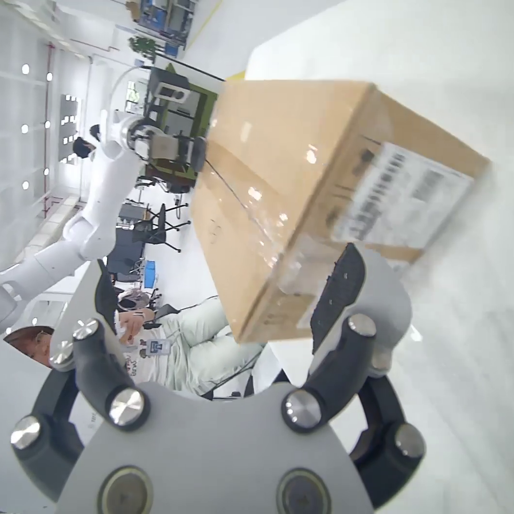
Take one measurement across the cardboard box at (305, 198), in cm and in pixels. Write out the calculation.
Physical span ≈ 23.2 cm
Edges: (226, 316), (379, 91)
Apparent span = √((379 - 226)² + (316 - 91)²) = 272 px
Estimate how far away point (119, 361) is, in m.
0.07
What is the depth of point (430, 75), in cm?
22.0
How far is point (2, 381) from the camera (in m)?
0.35
